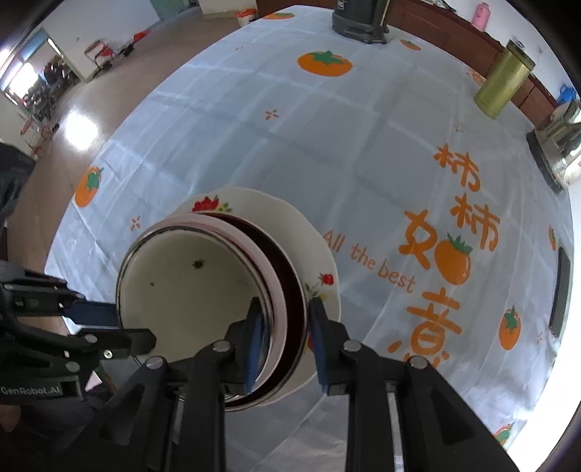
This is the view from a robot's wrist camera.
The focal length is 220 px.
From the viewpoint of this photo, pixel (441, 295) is 18.1 cm away.
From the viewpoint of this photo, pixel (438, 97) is 23.5 cm away.
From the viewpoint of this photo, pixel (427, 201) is 20.2 cm away.
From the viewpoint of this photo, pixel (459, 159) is 20.9 cm away.
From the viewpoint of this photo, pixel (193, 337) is 14.6 cm away.
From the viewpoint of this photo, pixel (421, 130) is 22.2 cm away.
